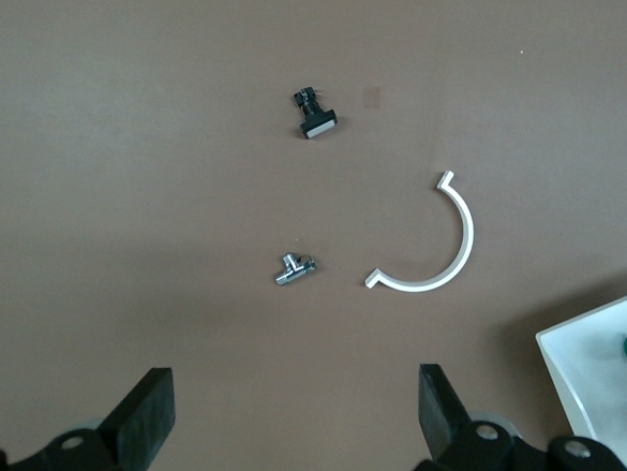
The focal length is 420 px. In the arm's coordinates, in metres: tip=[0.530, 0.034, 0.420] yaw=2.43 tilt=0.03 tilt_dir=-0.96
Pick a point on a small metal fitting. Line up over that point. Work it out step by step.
Small metal fitting: pixel (298, 264)
Where the gripper would land: (327, 238)
Error right in the image ≈ -0.040 m
Error up in the image ≈ -0.035 m
Image right, in the arm's axes = (cos(yaw), sin(yaw)) = (cos(2.43), sin(2.43)) = (-0.757, 0.653)
Image up, in the arm's axes = (-sin(yaw), cos(yaw)) = (-0.653, -0.757)
Move = error right × image right + error up × image up = -0.040 × (-0.757, 0.653) + (-0.035) × (-0.653, -0.757) = (0.053, 0.000) m
New position = tip + move = (0.530, 0.034) + (0.053, 0.000) = (0.583, 0.034) m
Distance to move = √(0.053² + 0.000²) = 0.053 m
Already lined up (within 0.02 m)? 0.053 ≥ 0.02, so no
